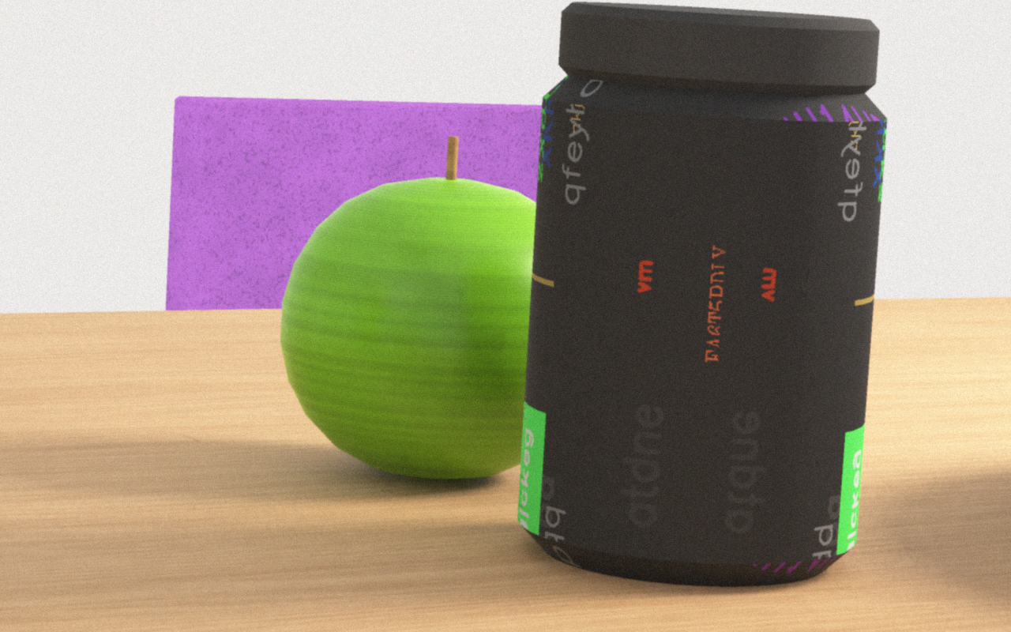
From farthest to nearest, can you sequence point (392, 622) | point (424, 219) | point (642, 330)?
point (424, 219)
point (642, 330)
point (392, 622)

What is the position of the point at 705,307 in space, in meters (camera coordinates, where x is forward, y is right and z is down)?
(0.593, 0.040, -0.002)

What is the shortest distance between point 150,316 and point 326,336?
0.297 m

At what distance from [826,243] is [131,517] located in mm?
161

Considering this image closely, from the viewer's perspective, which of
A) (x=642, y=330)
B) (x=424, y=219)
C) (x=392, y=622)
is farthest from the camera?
(x=424, y=219)

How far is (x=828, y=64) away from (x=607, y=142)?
47mm

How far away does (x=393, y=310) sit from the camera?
0.674 m

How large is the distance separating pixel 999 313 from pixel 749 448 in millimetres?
539

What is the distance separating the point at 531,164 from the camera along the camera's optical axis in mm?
3694

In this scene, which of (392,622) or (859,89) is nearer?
(392,622)

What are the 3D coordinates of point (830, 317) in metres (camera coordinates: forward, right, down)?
(0.603, 0.065, 0.000)

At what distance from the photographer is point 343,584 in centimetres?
58.9

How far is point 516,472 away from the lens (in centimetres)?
72.5

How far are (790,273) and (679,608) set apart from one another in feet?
0.230

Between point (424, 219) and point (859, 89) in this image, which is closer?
point (859, 89)

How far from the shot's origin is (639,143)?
1.947 feet

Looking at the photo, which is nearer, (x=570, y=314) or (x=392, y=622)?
(x=392, y=622)

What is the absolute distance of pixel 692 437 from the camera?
23.49 inches

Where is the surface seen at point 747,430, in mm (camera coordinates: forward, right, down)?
(597, 48, 23)

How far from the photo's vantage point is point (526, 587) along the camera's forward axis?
1.956 ft

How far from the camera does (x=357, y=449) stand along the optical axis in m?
0.694

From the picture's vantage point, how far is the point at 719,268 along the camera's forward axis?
592 millimetres

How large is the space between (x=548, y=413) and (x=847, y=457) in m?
0.062
